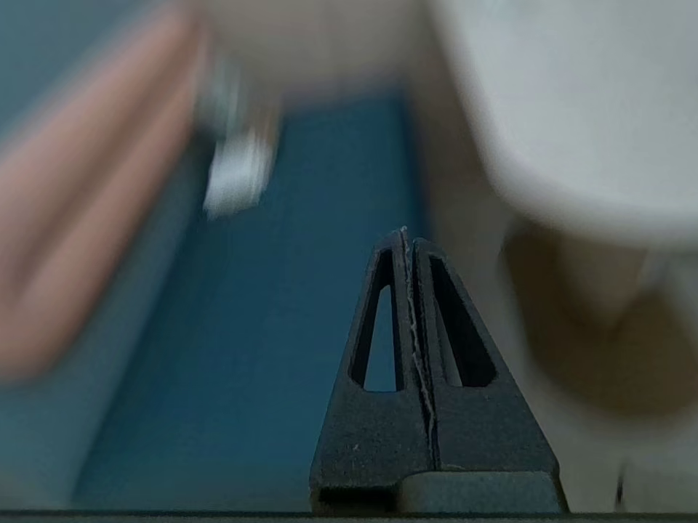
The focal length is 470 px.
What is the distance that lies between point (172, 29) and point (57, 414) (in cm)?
86.0

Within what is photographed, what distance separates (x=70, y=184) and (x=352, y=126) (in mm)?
731

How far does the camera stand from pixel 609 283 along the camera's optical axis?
39.93 inches

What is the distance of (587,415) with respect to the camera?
964mm

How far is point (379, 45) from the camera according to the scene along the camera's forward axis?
143.4 centimetres

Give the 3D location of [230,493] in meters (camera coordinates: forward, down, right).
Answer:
(0.625, 0.308, -0.157)

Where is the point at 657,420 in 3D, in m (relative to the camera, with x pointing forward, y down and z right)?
(0.927, 0.321, 0.623)

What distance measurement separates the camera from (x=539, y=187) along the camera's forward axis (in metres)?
0.436

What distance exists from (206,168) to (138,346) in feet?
1.644

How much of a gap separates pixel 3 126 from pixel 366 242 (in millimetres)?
591

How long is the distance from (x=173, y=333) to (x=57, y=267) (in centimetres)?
23.0

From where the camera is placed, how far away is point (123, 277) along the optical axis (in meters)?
0.844

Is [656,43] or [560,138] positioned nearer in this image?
[560,138]

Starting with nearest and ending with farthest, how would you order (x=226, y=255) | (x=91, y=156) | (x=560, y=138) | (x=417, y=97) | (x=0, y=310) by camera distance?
1. (x=560, y=138)
2. (x=0, y=310)
3. (x=91, y=156)
4. (x=226, y=255)
5. (x=417, y=97)

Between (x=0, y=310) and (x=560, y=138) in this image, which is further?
(x=0, y=310)

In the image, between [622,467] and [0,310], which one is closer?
[0,310]

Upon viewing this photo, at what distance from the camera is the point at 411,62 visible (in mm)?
1461

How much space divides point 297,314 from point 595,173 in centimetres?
51.7

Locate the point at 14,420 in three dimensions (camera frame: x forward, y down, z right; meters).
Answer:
(0.633, 0.212, -0.443)

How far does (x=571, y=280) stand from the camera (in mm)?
1172

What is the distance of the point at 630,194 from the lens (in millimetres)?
403

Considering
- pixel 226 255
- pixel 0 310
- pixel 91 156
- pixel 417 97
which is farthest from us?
pixel 417 97

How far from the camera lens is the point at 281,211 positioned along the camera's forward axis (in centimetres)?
104.9
